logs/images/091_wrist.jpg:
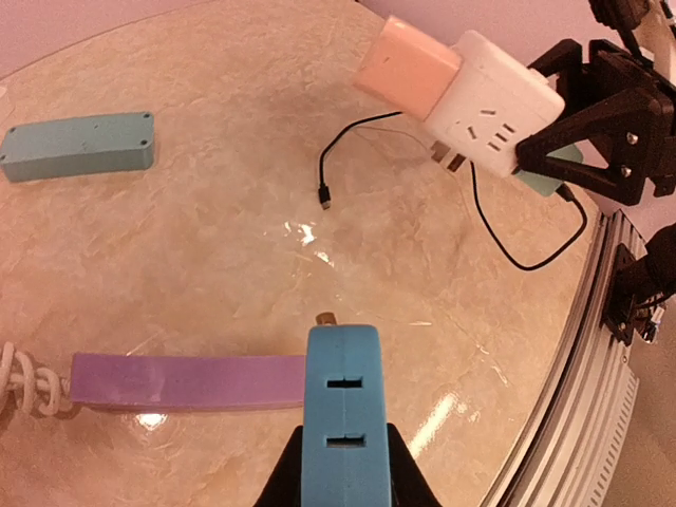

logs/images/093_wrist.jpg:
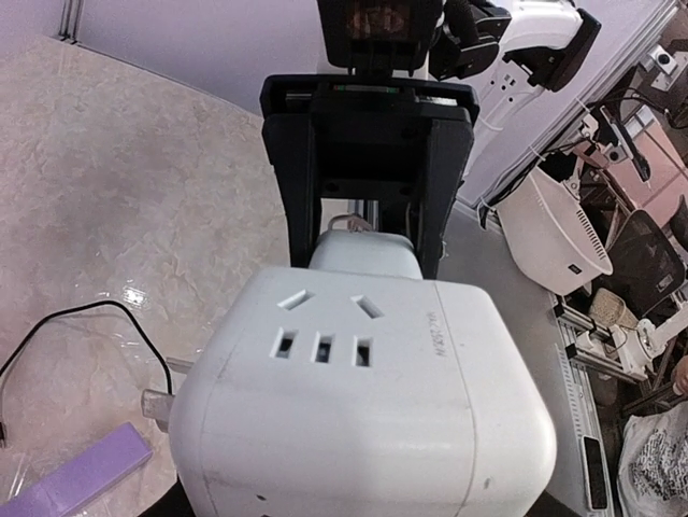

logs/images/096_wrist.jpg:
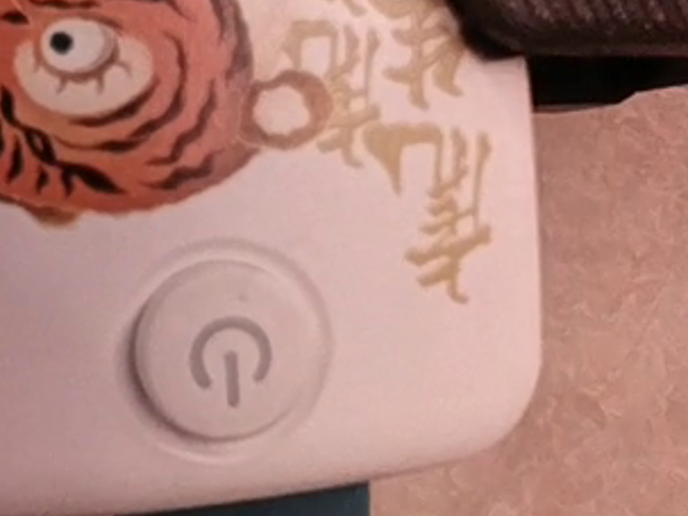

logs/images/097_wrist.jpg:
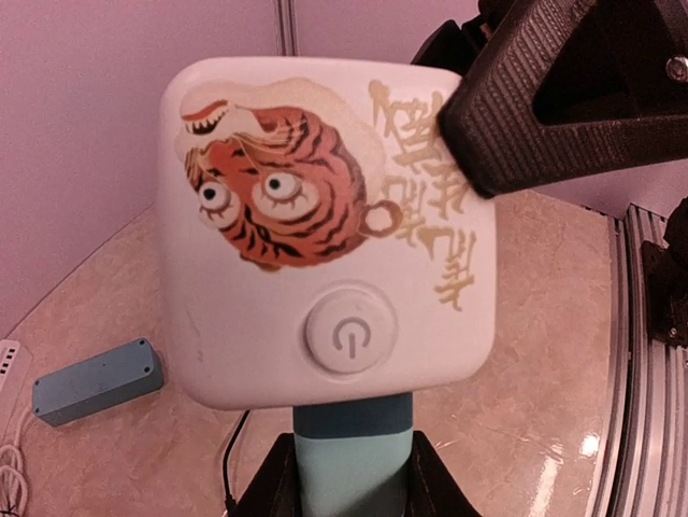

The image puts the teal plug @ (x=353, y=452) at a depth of 2.9 inches.
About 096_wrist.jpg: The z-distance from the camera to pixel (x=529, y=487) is 14.9 inches.
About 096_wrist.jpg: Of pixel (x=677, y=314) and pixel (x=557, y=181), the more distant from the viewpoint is pixel (x=557, y=181).
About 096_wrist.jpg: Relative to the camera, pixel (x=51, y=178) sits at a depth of 2.0 inches.
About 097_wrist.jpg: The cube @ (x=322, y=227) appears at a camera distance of 2.1 inches.
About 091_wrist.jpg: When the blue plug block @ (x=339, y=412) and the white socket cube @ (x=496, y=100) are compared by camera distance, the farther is the white socket cube.
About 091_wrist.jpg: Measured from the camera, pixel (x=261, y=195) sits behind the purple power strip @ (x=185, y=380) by 5.5 inches.
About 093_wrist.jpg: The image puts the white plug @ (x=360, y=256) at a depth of 5.3 inches.
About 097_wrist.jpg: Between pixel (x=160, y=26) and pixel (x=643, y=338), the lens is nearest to pixel (x=643, y=338).
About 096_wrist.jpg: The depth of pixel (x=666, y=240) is 19.7 inches.
